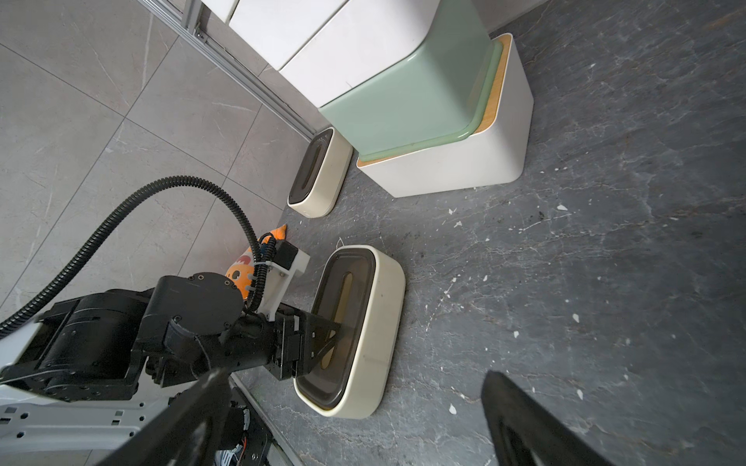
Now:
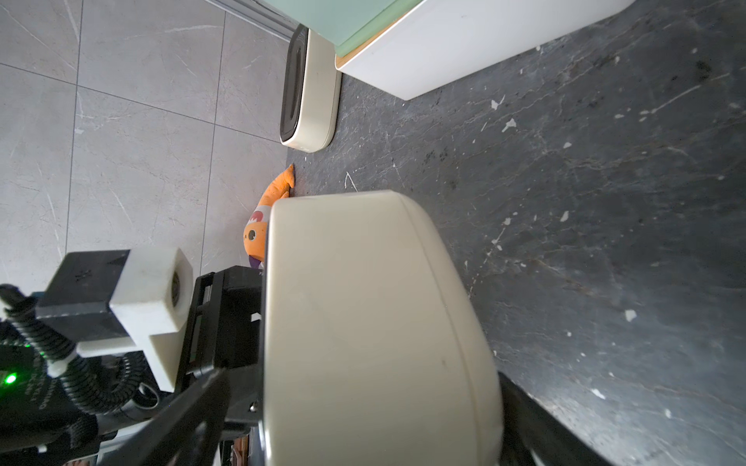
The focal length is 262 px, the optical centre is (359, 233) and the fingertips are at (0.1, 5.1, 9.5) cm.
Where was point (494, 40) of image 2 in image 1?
[452, 178]
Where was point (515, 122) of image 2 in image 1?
[461, 223]
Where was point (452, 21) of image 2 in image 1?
[433, 163]
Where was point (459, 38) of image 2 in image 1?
[435, 172]
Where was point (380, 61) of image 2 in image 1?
[388, 171]
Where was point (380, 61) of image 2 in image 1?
[388, 170]
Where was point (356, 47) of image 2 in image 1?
[375, 159]
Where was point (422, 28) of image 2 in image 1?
[417, 162]
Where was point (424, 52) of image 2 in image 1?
[415, 173]
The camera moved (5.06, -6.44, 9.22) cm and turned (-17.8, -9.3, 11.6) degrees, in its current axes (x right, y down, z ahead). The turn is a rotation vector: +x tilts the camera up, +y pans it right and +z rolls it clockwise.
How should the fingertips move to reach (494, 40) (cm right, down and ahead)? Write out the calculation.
In image 1: (452, 178)
Lens distortion: small
Without the rotation = (452, 178) rotated by (17.8, 9.3, -11.6) degrees = (496, 47)
Disparity in y = 47 - 40 = 7 px, too small to triangulate
Depth ~ 18.8 cm
Right of the camera ~ 9.7 cm
Down from the camera ~ -13.0 cm
Offset = (right, down, depth) - fingertips = (9.7, -13.0, 18.8) - (0.1, 5.1, 9.5) = (9.6, -18.1, 9.3) cm
Between the fingers? no
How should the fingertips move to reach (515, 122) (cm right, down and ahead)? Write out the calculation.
In image 1: (461, 223)
Lens distortion: small, but non-square pixels can throw off triangulation
Depth ~ 20.4 cm
Right of the camera ~ 12.2 cm
Down from the camera ~ -8.1 cm
Offset = (right, down, depth) - fingertips = (12.2, -8.1, 20.4) - (0.1, 5.1, 9.5) = (12.1, -13.2, 10.9) cm
Between the fingers? no
